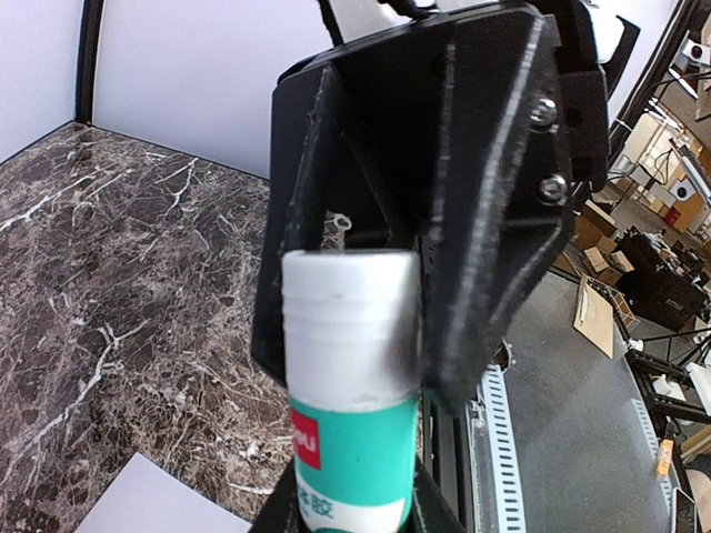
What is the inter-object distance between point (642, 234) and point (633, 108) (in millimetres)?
3165

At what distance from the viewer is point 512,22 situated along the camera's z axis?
0.211ft

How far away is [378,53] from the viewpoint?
88mm

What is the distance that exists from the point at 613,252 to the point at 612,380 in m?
3.089

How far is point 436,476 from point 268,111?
0.616 metres

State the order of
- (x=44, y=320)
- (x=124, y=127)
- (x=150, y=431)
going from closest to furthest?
(x=150, y=431) → (x=44, y=320) → (x=124, y=127)

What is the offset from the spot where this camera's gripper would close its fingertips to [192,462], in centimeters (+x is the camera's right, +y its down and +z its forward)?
(-13.1, 10.9, 18.1)

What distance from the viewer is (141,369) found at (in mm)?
317

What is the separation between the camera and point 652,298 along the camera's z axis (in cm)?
253.4

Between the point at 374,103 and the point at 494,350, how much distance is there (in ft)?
0.236

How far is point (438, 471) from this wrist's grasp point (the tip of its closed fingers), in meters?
0.307

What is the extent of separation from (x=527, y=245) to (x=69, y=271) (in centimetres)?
45.1

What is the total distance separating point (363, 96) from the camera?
9.8cm

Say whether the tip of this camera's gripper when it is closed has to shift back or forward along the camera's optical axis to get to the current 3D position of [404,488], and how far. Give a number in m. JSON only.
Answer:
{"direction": "back", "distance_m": 0.029}

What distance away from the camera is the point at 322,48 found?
1.826ft

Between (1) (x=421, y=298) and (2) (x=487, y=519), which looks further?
(2) (x=487, y=519)

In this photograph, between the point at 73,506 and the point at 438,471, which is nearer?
the point at 73,506

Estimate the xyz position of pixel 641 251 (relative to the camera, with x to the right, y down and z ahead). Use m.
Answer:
(2.641, -0.149, 2.705)

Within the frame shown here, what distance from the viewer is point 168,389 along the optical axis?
0.314 metres

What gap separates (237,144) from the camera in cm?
68.0

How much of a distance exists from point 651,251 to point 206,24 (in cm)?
360.9

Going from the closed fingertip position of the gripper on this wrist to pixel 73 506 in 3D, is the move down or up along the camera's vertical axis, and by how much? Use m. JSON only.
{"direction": "down", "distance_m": 0.131}

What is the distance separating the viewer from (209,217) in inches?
20.29

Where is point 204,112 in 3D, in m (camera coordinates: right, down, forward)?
(-0.265, -0.292, 0.644)

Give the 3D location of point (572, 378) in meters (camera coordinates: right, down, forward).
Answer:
(0.363, 0.176, 0.522)

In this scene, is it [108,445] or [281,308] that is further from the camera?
[108,445]

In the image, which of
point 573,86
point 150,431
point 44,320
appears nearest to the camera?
point 573,86
